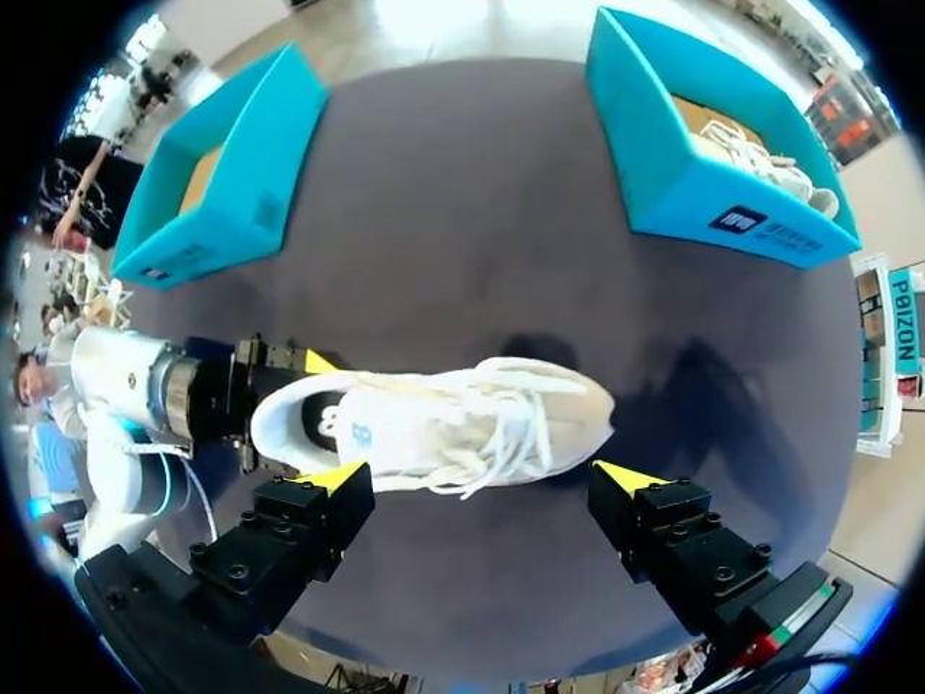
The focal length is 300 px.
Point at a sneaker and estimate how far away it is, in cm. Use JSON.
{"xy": [435, 425], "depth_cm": 19.4}
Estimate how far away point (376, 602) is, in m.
0.276
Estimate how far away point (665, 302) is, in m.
0.274
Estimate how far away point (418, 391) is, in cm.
18.5
